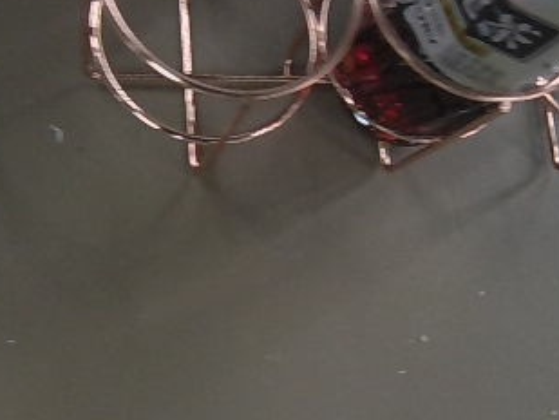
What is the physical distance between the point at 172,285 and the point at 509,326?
157mm

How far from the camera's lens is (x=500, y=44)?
25.0 centimetres

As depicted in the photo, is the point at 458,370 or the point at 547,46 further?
the point at 458,370

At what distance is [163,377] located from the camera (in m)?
0.351

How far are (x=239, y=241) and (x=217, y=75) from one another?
0.246ft

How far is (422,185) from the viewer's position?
0.393 metres

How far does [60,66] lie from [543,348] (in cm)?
25.4

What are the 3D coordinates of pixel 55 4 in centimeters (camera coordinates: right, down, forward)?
(-9.8, -9.0, 36.6)

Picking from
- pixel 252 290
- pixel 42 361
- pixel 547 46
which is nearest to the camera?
pixel 547 46

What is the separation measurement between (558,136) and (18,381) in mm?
274

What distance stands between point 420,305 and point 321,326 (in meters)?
0.048

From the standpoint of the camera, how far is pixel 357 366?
1.219 ft

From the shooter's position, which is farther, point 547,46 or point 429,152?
point 429,152

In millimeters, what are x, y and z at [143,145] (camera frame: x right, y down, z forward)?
(-59, -28, 365)

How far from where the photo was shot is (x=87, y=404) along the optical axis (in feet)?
1.123

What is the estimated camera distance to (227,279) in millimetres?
364

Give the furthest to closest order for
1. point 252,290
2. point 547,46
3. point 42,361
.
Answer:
point 252,290 > point 42,361 > point 547,46

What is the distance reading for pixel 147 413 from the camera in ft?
1.139

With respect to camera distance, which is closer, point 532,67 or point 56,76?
point 532,67

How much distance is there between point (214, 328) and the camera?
0.359m

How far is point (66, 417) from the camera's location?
1.114 feet

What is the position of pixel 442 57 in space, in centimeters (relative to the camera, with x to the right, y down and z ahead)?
(5.4, -5.1, 27.8)

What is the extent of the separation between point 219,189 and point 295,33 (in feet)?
0.274
